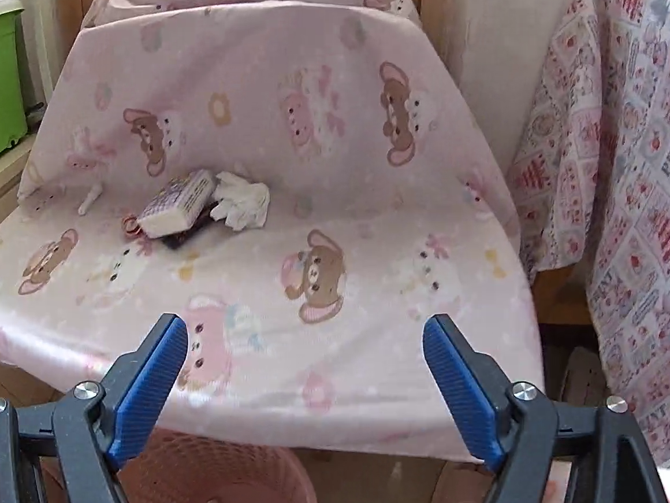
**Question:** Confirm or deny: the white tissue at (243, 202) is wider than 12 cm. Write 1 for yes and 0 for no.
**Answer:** 0

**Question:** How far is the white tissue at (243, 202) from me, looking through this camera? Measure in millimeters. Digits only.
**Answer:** 326

